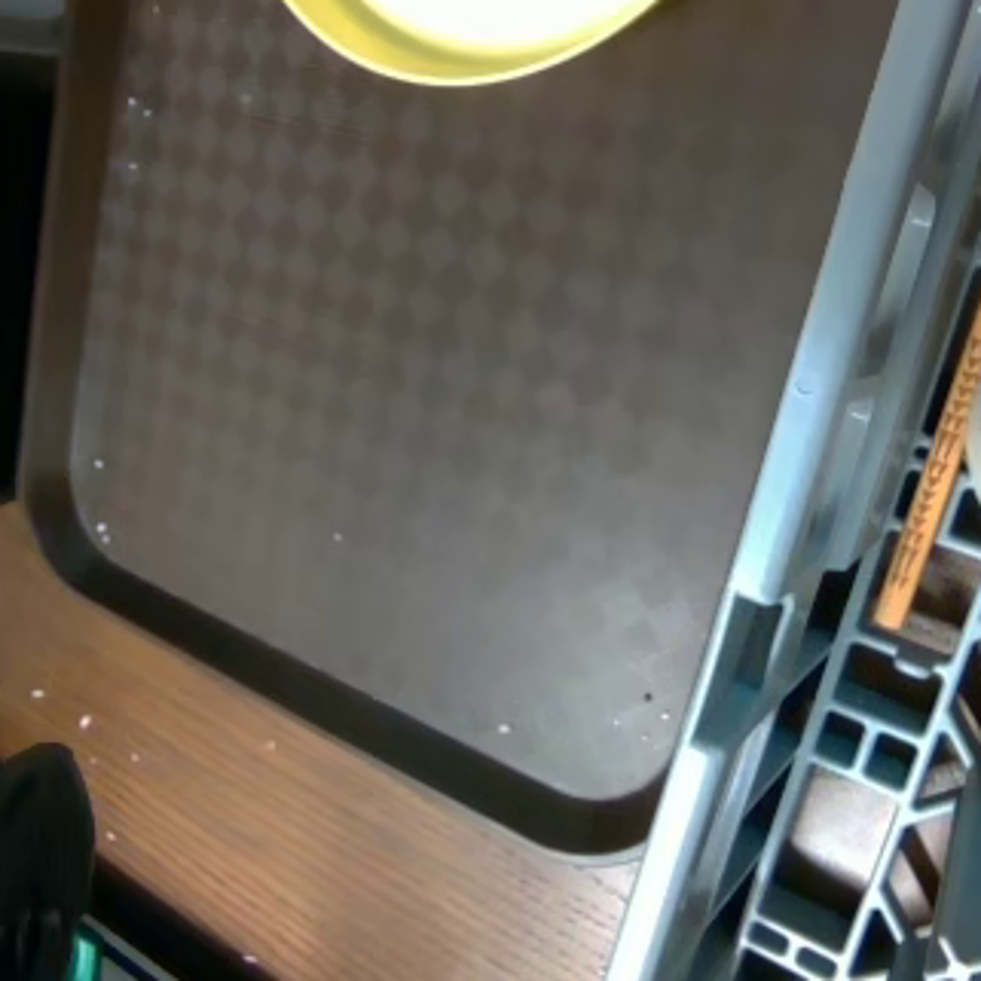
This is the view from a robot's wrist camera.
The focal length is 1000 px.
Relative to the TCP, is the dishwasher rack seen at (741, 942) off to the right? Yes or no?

yes

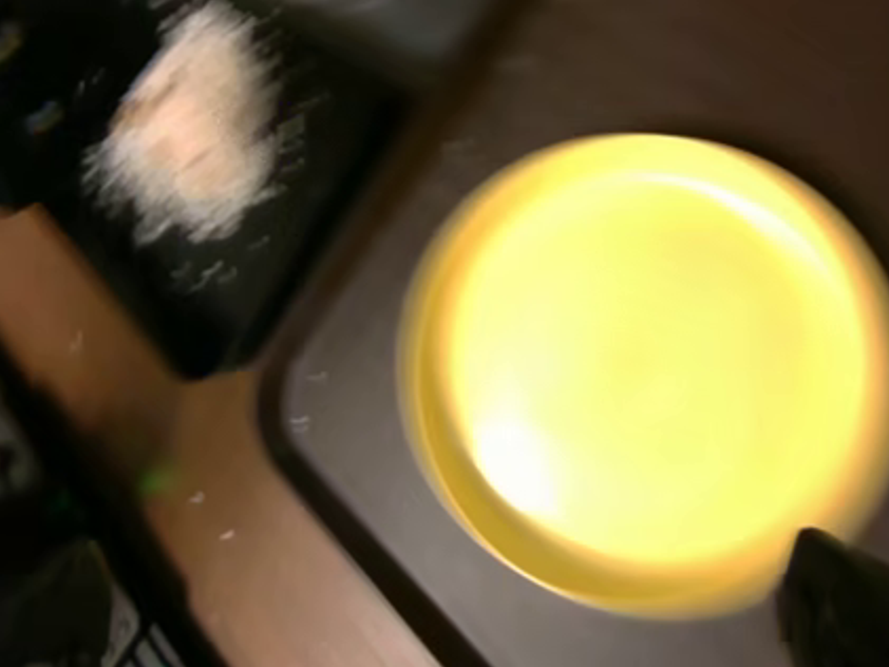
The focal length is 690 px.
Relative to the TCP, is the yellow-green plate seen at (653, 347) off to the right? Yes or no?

yes

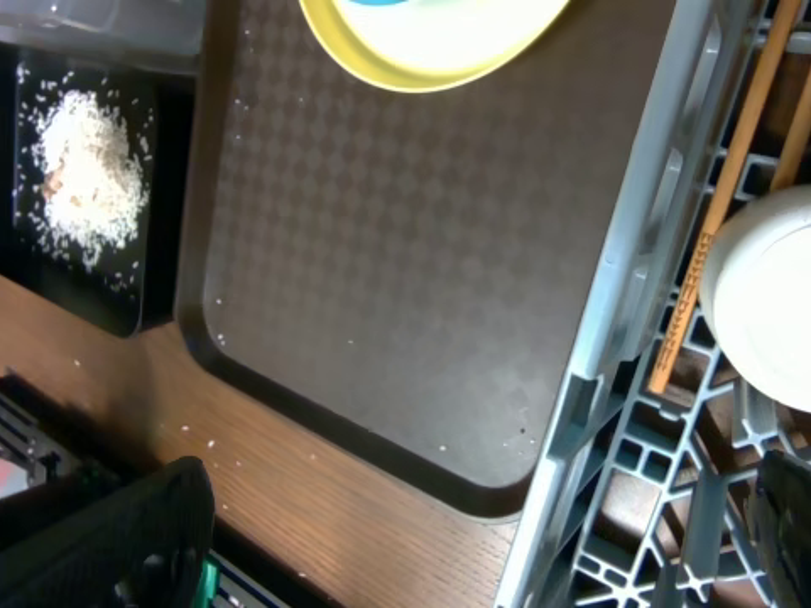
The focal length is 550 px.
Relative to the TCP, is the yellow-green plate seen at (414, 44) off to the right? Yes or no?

no

